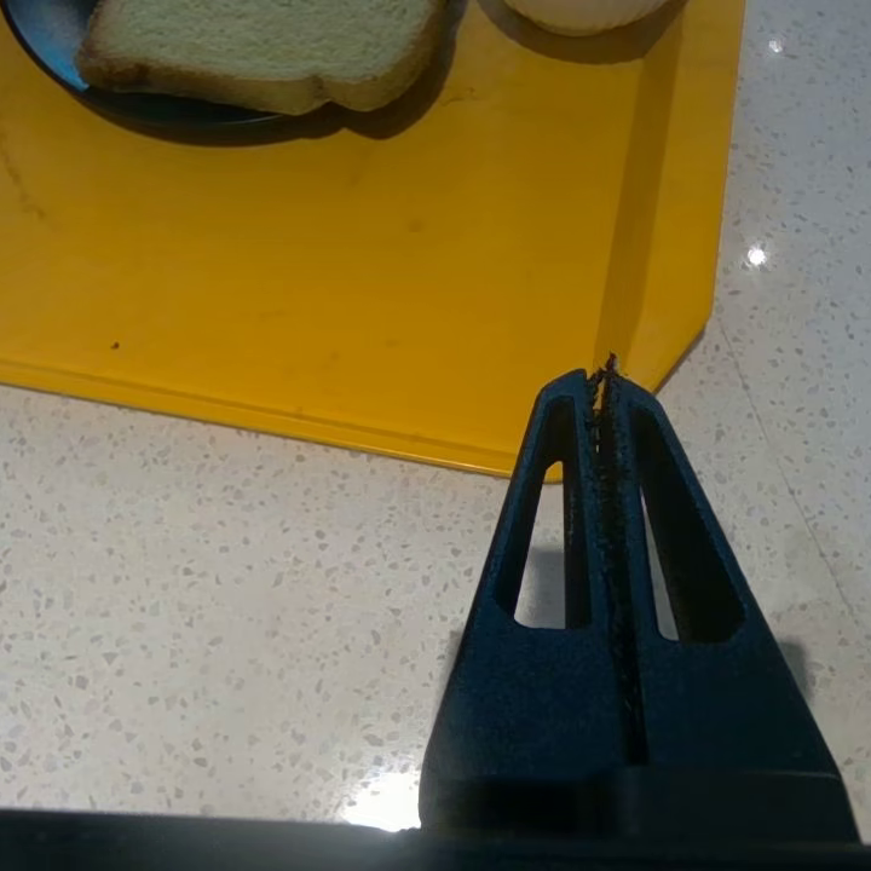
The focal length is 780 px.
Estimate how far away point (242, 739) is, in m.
0.251
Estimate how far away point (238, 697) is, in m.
0.255
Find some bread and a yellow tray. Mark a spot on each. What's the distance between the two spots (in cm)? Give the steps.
Bread: at (276, 56), depth ≈ 29.9 cm
Yellow tray: at (335, 288), depth ≈ 30.5 cm
Offset in the image plane ≈ 9.2 cm
Depth offset = 30.5 - 29.9 = 0.6 cm
Distance = √(offset in the image plane² + depth offset²) = √(9.2² + 0.6²) = 9.2 cm
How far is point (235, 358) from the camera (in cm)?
29.3
